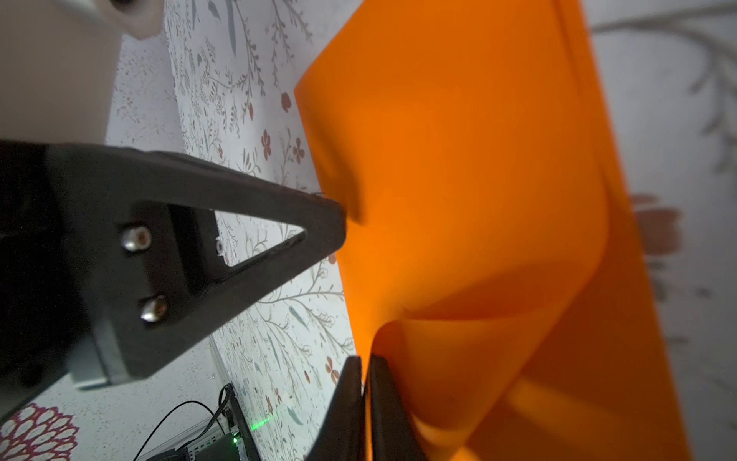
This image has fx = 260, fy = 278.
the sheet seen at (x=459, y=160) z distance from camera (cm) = 6.8
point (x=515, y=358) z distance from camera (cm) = 6.6
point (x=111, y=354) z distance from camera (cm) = 7.3
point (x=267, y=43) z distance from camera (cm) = 14.4
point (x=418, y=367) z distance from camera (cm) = 8.7
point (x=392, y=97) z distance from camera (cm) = 8.1
